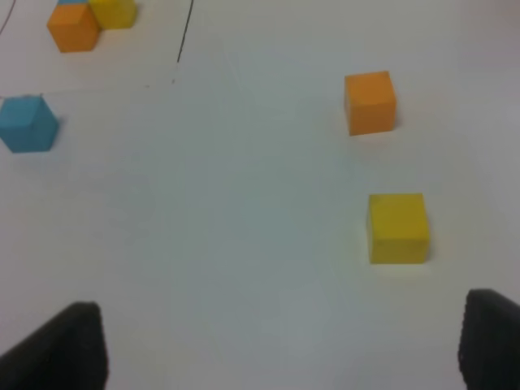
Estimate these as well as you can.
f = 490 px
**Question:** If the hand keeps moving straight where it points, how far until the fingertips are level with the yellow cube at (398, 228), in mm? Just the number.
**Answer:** 204

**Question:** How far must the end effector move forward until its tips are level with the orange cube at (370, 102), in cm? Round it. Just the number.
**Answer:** 31

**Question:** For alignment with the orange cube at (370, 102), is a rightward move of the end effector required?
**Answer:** yes

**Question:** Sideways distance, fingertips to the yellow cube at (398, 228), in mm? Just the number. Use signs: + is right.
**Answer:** +98

